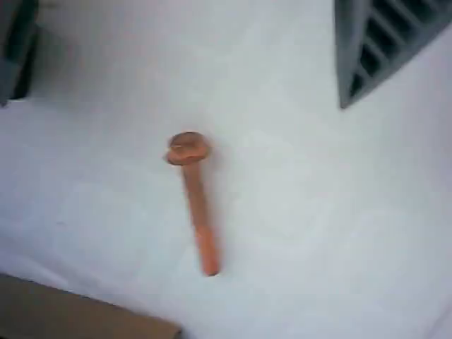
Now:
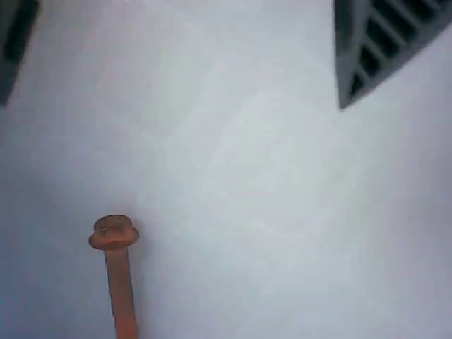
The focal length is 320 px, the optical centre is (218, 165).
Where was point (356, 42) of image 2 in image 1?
moved
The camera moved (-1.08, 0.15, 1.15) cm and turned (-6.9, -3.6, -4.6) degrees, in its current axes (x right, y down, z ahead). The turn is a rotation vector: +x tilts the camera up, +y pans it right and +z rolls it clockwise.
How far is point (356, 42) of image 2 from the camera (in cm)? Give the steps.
Match in image 1: it moved, so can't triangulate
Depth by eye: about 34.1 cm
